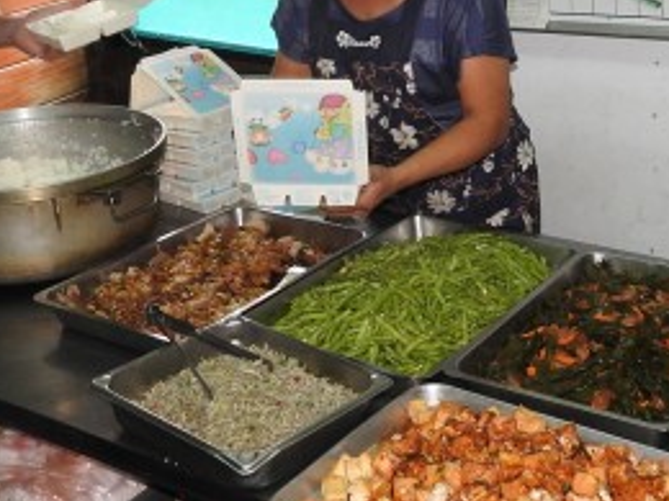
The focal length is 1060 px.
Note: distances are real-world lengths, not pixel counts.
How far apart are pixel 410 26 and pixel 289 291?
0.91m

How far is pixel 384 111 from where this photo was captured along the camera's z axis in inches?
119

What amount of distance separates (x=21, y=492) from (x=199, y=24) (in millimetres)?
2599

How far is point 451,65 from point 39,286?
4.02 ft

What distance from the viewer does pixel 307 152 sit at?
2.80 meters

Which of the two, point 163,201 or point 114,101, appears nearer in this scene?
point 163,201

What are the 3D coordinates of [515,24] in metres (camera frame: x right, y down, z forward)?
(0.65, -0.81, 3.70)

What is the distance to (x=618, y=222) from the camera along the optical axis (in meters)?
3.76

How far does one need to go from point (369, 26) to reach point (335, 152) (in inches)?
17.6

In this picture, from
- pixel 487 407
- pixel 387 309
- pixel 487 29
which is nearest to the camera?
pixel 487 407

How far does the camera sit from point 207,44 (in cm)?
455

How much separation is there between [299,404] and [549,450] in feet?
1.58

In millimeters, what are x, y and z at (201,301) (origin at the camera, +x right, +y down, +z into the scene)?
(-293, 112, 2437)

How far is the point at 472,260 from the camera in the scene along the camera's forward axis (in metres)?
2.48

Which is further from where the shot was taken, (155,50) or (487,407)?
(155,50)

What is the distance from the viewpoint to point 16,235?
8.15ft

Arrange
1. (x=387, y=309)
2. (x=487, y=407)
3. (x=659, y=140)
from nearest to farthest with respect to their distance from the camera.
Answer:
(x=487, y=407) → (x=387, y=309) → (x=659, y=140)

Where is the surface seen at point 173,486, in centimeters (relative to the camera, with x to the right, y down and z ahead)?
(-29, 42, 199)

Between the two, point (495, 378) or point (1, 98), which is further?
point (1, 98)

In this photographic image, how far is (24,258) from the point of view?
8.29 ft

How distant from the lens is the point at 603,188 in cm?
375

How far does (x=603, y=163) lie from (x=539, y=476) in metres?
2.18

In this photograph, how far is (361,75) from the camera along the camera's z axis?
9.92 ft
